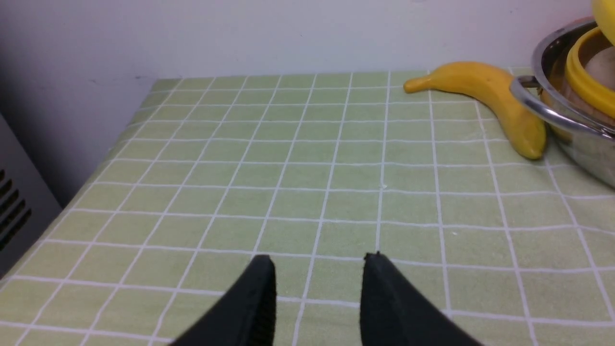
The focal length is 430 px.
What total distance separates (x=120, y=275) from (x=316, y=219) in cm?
15.6

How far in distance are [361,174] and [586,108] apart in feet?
0.61

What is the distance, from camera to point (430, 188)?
373 mm

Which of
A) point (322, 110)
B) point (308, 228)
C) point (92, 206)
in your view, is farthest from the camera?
point (322, 110)

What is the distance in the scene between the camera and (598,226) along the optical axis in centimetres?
31.7

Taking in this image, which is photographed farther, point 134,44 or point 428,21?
point 134,44

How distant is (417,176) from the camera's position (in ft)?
1.27

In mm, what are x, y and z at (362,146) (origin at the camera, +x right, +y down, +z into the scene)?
(53, -32, 435)

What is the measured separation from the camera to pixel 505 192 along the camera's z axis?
358 millimetres

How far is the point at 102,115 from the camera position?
0.68 m

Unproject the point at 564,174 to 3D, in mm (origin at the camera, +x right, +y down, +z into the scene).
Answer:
(214, -3, 367)

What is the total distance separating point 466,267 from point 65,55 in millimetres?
605

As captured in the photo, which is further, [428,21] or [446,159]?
[428,21]

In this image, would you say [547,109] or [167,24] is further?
[167,24]

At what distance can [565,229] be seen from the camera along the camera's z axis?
318 millimetres

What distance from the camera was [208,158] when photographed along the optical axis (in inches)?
17.62

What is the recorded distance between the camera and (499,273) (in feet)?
0.96

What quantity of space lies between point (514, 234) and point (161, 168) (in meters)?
0.33

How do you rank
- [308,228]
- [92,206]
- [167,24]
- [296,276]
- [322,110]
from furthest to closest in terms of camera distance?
[167,24] → [322,110] → [92,206] → [308,228] → [296,276]

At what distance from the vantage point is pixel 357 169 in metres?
0.41

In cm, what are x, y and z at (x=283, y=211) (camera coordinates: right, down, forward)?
(-2.2, 2.8, 37.0)

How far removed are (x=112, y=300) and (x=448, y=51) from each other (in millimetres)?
458

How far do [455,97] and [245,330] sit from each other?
46.3 cm
